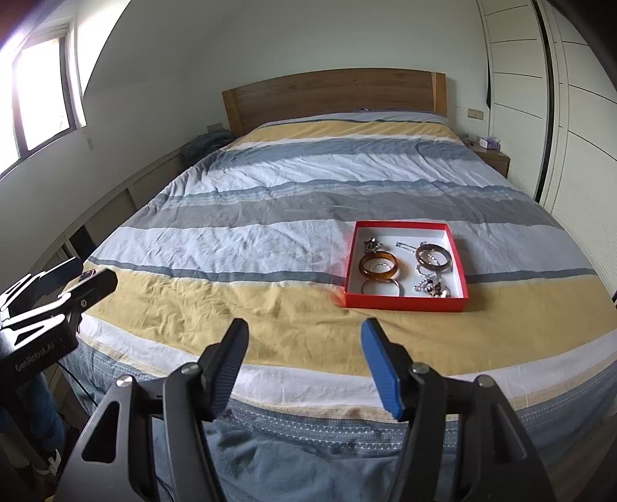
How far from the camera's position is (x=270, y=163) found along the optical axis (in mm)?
1050

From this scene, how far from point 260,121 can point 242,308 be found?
1886mm

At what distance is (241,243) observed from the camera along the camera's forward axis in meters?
0.56

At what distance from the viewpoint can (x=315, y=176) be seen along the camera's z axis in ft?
2.69

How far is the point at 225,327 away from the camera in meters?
0.37

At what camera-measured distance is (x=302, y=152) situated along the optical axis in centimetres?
112.0

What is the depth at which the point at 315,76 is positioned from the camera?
1.46 metres

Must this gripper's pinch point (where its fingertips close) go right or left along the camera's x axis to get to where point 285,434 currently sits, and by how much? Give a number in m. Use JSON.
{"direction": "left", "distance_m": 0.026}

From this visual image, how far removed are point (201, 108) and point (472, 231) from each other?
7.650 feet

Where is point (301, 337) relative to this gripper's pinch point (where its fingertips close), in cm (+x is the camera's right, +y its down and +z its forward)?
(-0.6, 7.9, 21.1)

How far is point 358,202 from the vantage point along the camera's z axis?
0.63 m

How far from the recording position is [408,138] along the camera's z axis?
1.18 metres

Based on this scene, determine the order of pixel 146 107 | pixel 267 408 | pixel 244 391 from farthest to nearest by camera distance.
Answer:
pixel 146 107 > pixel 244 391 > pixel 267 408

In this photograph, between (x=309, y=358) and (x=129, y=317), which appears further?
(x=129, y=317)

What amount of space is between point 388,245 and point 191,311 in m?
0.42

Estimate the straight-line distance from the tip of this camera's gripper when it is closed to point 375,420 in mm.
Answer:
207

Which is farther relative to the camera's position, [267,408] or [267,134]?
[267,134]

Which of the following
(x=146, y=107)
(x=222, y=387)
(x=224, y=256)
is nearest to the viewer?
(x=222, y=387)

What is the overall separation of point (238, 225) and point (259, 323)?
0.35 metres

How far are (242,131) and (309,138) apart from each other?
0.87 m

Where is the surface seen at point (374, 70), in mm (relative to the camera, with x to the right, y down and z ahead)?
(538, -1465, 1344)

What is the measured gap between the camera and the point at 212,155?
1353 mm

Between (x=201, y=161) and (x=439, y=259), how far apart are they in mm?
1355

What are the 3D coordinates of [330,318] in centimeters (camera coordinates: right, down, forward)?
(3.9, 9.2, 36.1)

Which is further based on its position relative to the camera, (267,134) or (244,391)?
(267,134)

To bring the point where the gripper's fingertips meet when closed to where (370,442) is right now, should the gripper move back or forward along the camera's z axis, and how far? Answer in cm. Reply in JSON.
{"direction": "forward", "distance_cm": 8.0}

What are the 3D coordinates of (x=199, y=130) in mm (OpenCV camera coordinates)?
(-1031, -1266, 1902)
